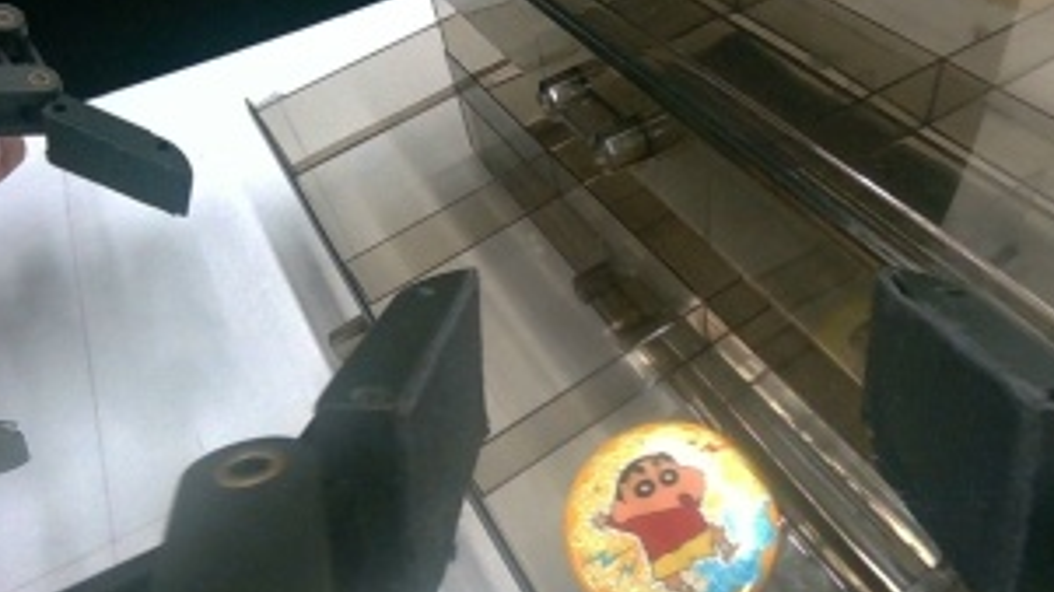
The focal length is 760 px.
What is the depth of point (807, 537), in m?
0.186
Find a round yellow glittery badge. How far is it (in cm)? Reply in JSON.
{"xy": [674, 516], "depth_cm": 15.0}
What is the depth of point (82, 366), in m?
0.251
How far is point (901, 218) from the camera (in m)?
0.098
